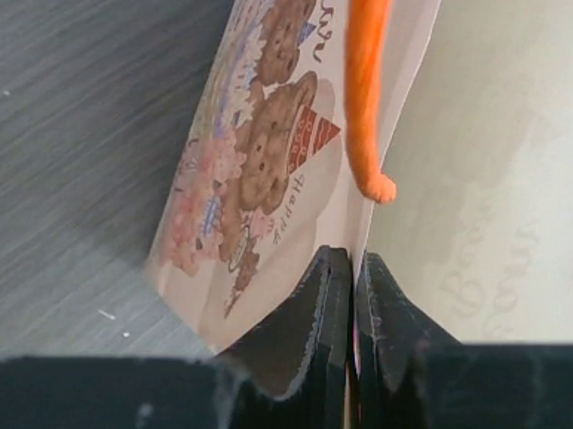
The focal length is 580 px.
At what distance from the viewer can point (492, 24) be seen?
284mm

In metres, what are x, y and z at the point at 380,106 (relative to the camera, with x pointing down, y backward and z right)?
(-0.024, -0.124, 0.021)

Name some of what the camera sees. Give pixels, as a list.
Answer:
- paper bag (539, 126)

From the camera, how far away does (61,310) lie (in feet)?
1.23

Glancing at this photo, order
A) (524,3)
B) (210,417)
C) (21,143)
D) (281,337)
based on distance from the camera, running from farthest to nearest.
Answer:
(21,143) > (524,3) > (281,337) > (210,417)

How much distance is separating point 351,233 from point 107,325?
0.29 m

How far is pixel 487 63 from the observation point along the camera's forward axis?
0.28 metres

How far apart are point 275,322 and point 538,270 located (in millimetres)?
165

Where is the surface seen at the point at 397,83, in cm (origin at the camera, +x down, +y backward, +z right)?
(-2.8, -12.2, 2.4)

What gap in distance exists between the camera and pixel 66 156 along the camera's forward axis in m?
0.37

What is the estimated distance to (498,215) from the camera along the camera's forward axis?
0.25 meters

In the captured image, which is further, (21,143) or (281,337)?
(21,143)

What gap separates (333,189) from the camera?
14.8 centimetres

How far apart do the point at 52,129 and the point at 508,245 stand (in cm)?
27.3

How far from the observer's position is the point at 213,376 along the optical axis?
0.116 ft

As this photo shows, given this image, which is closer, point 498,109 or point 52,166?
point 498,109

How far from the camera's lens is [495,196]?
25.6 cm

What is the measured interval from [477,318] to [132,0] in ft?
0.93
